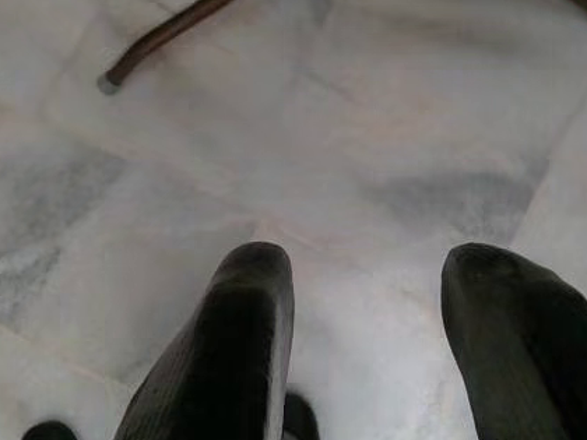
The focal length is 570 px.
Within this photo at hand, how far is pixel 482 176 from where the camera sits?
68.2 cm

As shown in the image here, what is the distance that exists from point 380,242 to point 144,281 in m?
0.286

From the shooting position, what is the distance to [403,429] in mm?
629

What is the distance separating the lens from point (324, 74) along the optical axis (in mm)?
718

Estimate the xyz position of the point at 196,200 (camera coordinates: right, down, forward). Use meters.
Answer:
(-0.118, -0.023, 0.693)

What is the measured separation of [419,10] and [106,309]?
54.5 cm

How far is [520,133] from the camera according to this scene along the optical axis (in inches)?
27.21

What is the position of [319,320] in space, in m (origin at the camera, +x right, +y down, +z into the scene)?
(0.030, 0.117, 0.656)

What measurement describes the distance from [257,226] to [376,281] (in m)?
0.155

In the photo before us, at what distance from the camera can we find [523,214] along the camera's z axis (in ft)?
2.202

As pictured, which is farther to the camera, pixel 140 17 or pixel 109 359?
pixel 140 17

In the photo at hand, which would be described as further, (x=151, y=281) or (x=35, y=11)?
(x=35, y=11)

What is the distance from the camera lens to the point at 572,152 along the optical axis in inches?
26.92

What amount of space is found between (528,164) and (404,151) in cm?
14.9

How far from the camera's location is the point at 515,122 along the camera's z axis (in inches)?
27.34

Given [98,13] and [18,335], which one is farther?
[98,13]

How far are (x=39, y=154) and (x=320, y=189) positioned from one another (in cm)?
36.7

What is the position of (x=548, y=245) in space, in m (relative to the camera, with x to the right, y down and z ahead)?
(0.298, 0.030, 0.664)

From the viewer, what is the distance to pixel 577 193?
67.4cm

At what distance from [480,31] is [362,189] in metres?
0.260

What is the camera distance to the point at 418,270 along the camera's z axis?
2.173 feet
